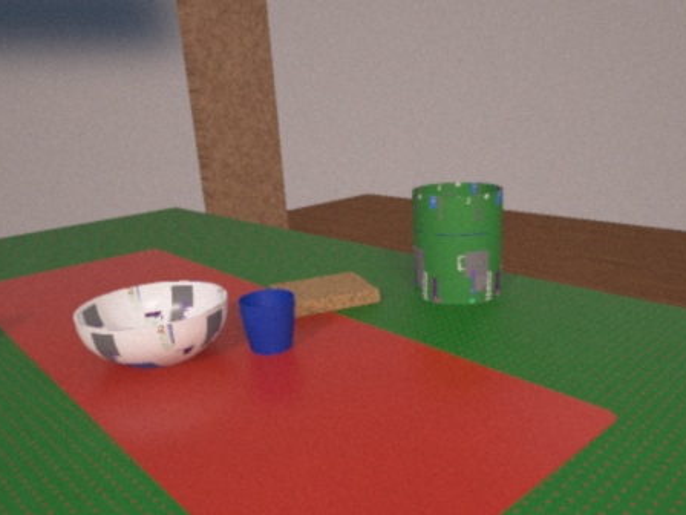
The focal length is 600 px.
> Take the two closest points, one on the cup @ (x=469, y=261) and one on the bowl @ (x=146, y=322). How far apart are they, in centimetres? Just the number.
19
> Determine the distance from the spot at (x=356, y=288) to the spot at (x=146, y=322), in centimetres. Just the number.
20
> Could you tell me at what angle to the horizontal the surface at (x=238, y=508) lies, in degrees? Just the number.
0
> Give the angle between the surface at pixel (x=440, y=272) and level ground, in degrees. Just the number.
90
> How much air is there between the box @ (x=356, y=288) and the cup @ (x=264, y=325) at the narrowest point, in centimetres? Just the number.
4
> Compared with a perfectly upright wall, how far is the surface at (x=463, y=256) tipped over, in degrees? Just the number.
0
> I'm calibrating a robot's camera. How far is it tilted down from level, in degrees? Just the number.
15
